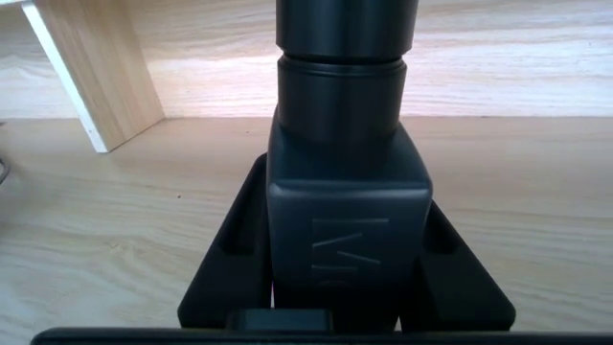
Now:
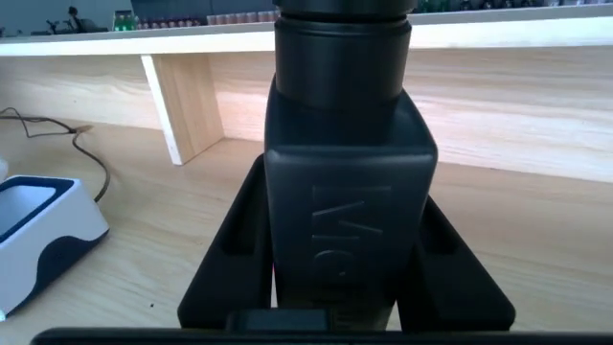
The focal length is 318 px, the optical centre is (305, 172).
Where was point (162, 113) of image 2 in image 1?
[68, 86]
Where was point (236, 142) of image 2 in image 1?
[180, 122]
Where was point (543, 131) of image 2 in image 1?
[541, 62]
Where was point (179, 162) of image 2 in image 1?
[104, 149]
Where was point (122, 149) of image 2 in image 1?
[37, 144]
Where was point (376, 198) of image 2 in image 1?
on the gripper
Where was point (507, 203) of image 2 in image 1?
[509, 151]
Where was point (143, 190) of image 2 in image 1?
[54, 187]
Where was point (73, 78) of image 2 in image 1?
out of view
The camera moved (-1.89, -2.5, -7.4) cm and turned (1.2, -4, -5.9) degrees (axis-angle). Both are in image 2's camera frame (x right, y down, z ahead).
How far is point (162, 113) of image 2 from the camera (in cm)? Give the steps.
Match in image 1: (68, 86)
Lens distortion: small
Without the rotation = (68, 86) rotated by (-1.2, 4, 5.9) degrees = (111, 75)
Disparity in x = 111 - 162 = -51 px
Pixels from centre = 111 - 305 = -194 px
Depth = (focal length * move right - pixels from centre * move ahead) / disparity = (318 * (-1.89) - (-194) * (-7.4)) / (-51) = (-601.02 - 1435.6) / (-51) = -2036.62 / (-51) = 39.9 cm
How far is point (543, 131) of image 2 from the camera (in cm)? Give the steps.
Match in image 1: (541, 62)
Lens distortion: small
Without the rotation = (541, 62) rotated by (-1.2, 4, 5.9) degrees = (586, 90)
Disparity in x = 586 - 543 = 43 px
Pixels from centre = 586 - 305 = 281 px
Depth = (focal length * move right - pixels from centre * move ahead) / disparity = (318 * (-1.89) - 281 * (-7.4)) / 43 = (-601.02 - (-2079.4)) / 43 = 1478.38 / 43 = 34.4 cm
